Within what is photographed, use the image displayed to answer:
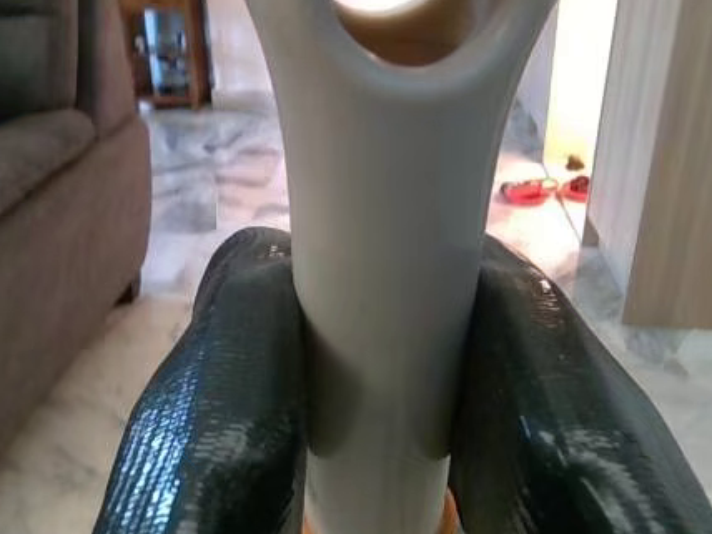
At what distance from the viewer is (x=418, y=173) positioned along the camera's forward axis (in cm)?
6.3

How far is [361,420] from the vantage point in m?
0.080

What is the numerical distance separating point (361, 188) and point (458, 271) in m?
0.016

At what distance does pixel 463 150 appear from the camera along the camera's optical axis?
0.064m

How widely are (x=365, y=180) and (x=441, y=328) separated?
2.1 cm

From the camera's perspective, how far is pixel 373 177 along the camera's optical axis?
6.3cm

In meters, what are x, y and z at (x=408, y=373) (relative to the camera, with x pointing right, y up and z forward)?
(0.006, -0.012, 0.077)

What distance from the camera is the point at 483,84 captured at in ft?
0.202

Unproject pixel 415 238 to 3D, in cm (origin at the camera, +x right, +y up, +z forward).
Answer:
(0.6, 0.3, 6.7)

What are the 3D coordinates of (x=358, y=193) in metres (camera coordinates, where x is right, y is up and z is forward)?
(0.000, 0.007, 0.064)

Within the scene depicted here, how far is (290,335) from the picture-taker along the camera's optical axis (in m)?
0.069

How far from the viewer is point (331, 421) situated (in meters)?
0.081

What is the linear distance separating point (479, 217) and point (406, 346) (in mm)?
16

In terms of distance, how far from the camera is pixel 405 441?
84 millimetres

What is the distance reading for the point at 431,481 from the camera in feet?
0.303

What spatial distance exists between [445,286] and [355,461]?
2.7cm
